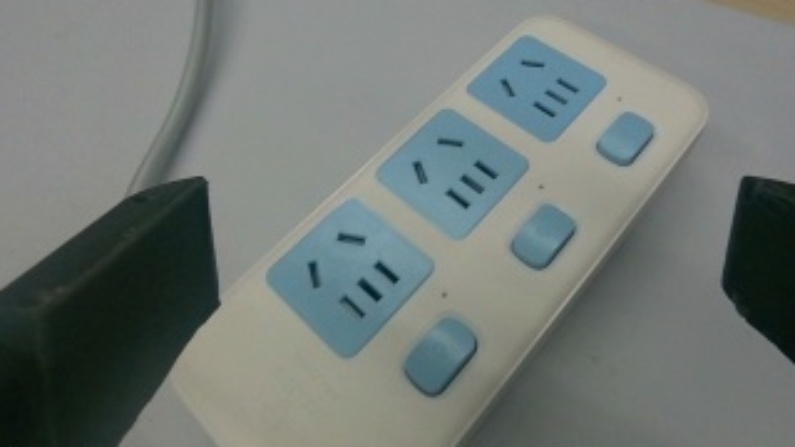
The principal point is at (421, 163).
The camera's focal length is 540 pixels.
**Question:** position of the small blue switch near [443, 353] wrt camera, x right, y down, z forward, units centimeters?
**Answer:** (0.5, 4.7, 13.2)

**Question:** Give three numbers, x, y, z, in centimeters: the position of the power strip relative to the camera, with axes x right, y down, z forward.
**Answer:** (-1.7, 4.9, 13.3)

